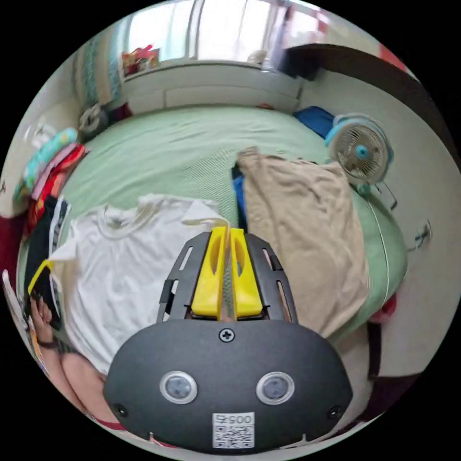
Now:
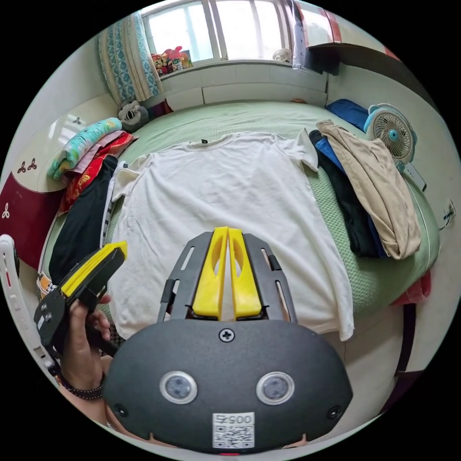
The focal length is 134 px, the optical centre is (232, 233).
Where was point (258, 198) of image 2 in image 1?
[154, 258]
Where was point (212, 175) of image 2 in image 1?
[123, 223]
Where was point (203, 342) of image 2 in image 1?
on the gripper
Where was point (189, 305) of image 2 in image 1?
on the gripper
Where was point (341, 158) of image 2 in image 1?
[250, 210]
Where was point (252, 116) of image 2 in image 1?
[201, 128]
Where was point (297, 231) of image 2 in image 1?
hidden
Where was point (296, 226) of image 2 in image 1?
hidden
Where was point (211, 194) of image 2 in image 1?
[118, 249]
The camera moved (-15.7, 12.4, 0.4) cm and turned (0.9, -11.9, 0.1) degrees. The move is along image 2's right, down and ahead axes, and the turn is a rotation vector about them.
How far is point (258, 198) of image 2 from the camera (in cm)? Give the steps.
Match in image 1: (154, 258)
Lens distortion: too large to triangulate
Depth: about 26.3 cm
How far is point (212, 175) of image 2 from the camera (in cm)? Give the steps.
Match in image 1: (123, 223)
Lens distortion: too large to triangulate
Depth: about 31.2 cm
